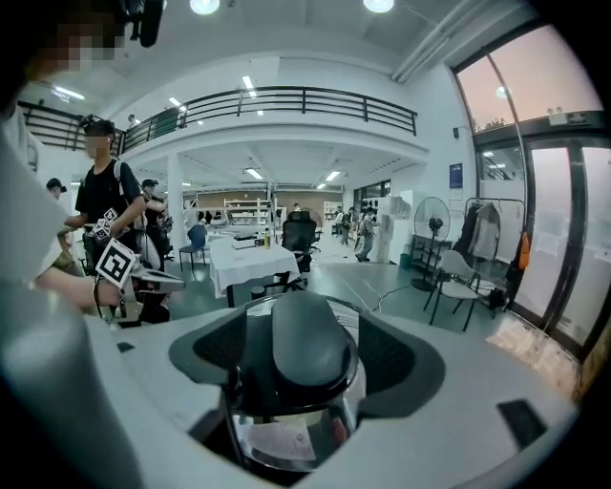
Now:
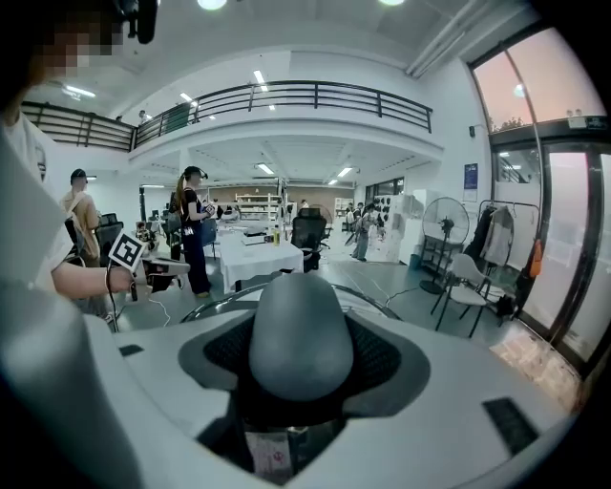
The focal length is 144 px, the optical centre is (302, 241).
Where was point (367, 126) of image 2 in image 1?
[354, 130]
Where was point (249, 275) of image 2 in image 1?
[241, 279]
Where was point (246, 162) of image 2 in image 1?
[235, 167]
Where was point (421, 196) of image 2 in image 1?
[408, 197]
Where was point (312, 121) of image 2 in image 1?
[300, 126]
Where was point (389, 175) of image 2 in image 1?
[377, 178]
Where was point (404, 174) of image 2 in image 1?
[390, 176]
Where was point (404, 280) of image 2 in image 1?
[395, 279]
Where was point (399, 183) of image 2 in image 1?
[386, 186]
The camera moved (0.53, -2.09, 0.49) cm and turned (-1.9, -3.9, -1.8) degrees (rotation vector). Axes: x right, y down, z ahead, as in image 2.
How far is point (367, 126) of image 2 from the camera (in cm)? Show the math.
Same point in image 1: (354, 130)
Lens distortion: too large to triangulate
Estimated depth: about 204.7 cm
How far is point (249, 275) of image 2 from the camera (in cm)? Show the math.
Same point in image 1: (241, 279)
Lens distortion: small
Corrected for the turn = (241, 279) rotated by (1.9, 3.9, 1.8) degrees = (252, 271)
Parallax in y = 271 - 275 = -4 px, too small to triangulate
Estimated depth: about 98.1 cm
